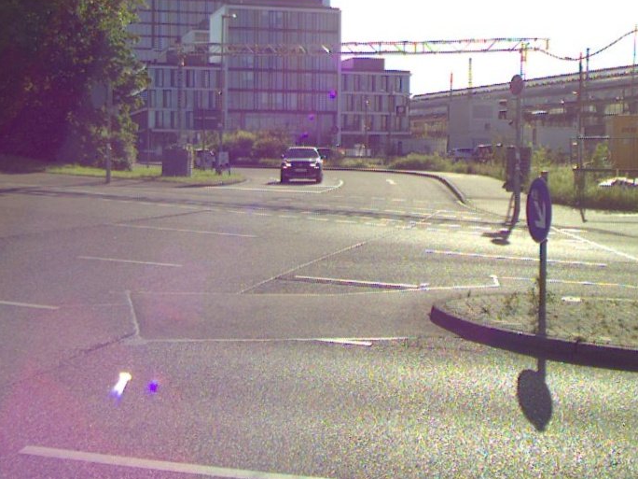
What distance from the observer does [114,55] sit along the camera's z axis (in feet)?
146

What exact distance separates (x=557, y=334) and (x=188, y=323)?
9.77ft

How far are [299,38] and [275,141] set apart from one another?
39385 mm

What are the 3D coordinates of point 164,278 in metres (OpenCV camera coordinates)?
(-1.69, 0.40, 9.96)

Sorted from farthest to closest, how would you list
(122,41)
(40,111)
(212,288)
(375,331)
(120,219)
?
(122,41) > (40,111) > (120,219) > (212,288) > (375,331)

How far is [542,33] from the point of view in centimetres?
3656

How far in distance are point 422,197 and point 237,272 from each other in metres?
18.3

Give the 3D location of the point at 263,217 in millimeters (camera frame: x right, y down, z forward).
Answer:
(-1178, -460, 18953)

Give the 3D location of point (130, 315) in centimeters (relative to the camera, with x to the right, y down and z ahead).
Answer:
(-162, 61, 782)

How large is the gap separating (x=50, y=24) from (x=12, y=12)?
1889mm

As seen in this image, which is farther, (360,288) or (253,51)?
(253,51)

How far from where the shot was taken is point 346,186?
32.6 m

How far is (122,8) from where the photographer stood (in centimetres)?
5232

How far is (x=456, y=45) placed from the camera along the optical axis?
122 ft

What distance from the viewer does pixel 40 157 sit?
135 feet

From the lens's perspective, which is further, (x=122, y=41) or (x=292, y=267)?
(x=122, y=41)

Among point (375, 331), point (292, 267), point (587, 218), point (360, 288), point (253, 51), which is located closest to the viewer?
point (375, 331)

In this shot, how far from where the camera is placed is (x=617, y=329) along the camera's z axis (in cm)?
789

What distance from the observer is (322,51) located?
38.0 meters

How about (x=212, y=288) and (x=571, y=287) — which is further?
(x=571, y=287)

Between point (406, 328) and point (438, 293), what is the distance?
1.35 m

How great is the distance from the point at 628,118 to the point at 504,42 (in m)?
9.31

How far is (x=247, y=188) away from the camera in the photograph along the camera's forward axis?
97.8ft
